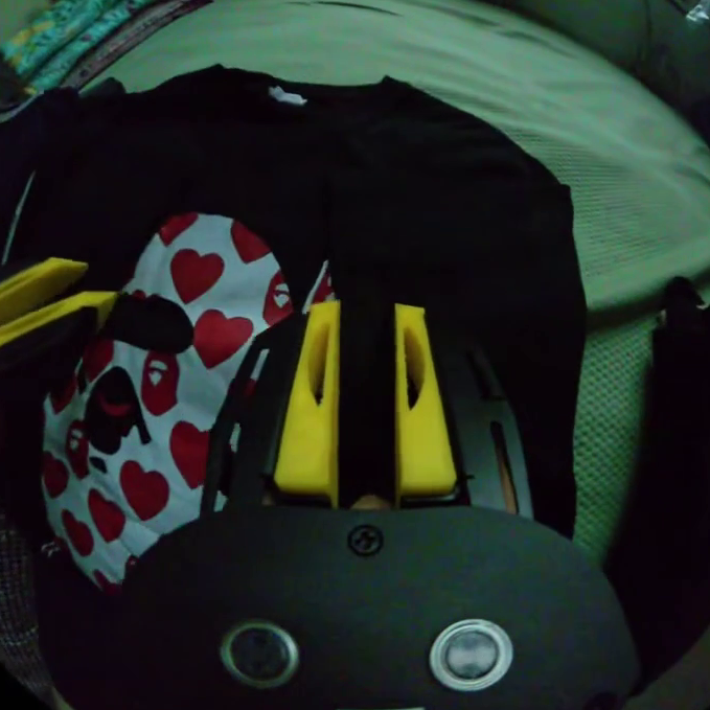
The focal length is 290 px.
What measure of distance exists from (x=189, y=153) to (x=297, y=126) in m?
0.10

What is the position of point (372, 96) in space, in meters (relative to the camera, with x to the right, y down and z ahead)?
(0.014, -0.255, 0.220)

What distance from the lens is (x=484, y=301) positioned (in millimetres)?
178

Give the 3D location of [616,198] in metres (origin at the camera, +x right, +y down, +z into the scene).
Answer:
(0.302, -0.173, 0.221)

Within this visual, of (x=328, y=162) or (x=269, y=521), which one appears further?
(x=328, y=162)

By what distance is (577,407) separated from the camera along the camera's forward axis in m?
0.17

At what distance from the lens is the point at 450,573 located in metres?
0.04

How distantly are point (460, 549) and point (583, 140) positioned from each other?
0.46m

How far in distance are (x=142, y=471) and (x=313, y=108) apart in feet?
1.07

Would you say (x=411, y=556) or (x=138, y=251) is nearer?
(x=411, y=556)

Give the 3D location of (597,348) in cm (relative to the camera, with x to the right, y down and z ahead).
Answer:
(19.0, 0.0, 18.3)

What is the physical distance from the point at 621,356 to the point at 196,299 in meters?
0.33

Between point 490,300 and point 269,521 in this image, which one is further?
point 490,300

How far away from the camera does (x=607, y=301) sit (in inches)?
7.02

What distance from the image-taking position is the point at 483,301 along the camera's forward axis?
17.8 centimetres

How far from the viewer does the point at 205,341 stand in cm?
17.3

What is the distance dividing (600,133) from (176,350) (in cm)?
58.7

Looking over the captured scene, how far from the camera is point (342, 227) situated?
0.623ft

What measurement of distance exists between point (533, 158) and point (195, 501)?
407mm

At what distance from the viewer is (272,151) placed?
20.3cm

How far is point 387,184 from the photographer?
20.1 cm

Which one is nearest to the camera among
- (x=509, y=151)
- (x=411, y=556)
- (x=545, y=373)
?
(x=411, y=556)

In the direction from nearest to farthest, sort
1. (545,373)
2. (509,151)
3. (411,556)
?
1. (411,556)
2. (545,373)
3. (509,151)
